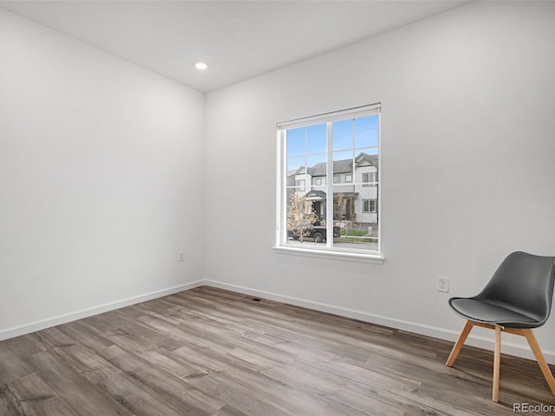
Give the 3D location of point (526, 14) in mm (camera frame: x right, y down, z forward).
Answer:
(1863, -1457, 2358)

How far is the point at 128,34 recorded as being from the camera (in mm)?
2901

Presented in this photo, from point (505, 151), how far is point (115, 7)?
339 cm

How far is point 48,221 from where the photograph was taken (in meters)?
2.73

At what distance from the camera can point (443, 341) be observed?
260cm

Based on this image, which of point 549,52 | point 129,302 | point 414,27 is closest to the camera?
point 549,52

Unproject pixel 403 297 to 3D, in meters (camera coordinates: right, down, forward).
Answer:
(1.15, 0.82, 2.83)

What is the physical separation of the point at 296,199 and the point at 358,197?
78cm

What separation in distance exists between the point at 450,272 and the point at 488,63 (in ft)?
5.64

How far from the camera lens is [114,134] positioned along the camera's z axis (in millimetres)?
3274

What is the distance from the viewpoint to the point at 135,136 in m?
3.48

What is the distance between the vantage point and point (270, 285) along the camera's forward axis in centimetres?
371

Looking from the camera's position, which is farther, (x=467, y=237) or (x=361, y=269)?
(x=361, y=269)

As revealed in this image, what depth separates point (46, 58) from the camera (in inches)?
108

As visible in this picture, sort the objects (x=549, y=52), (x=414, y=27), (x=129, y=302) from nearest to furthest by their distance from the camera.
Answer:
(x=549, y=52), (x=414, y=27), (x=129, y=302)

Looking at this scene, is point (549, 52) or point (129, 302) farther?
point (129, 302)

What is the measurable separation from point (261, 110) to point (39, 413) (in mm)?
3408

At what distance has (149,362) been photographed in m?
2.15

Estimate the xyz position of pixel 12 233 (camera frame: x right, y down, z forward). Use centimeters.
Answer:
(-230, 23, 251)

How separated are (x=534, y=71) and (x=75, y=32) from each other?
3.97 meters

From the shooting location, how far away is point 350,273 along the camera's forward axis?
3.11 metres

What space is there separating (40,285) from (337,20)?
364cm
